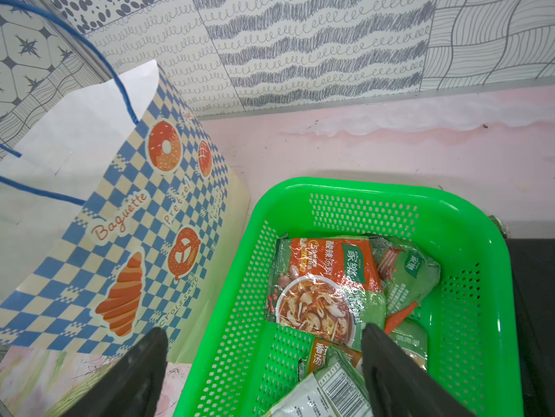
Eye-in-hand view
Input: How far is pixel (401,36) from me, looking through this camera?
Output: I'd estimate 418 mm.
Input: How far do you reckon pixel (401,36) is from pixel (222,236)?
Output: About 441 mm, straight-line.
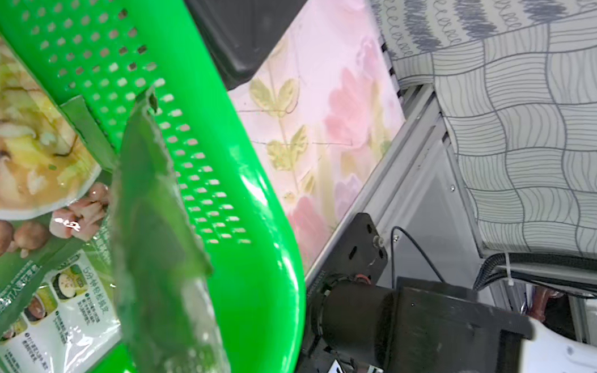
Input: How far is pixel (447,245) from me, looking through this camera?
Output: I'd estimate 579 mm.
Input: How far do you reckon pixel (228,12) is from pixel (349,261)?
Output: About 262 mm, straight-line.
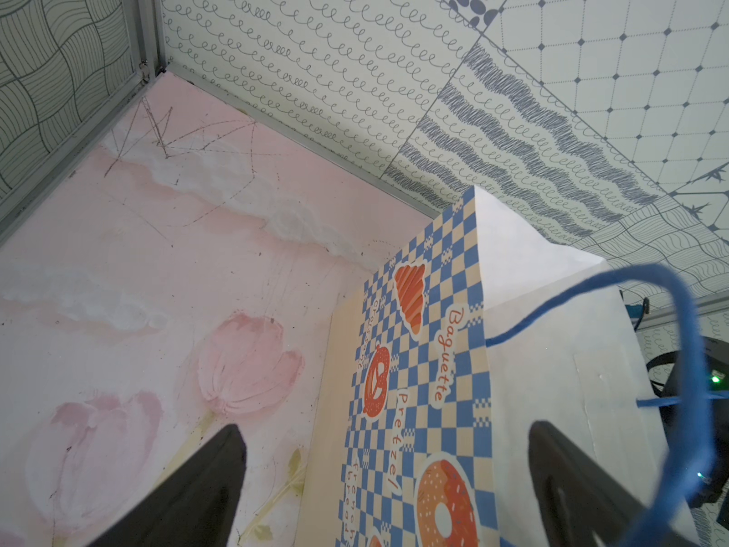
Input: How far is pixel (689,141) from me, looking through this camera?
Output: I'd estimate 403 mm.
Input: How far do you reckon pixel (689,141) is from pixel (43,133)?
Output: About 842 mm, straight-line.
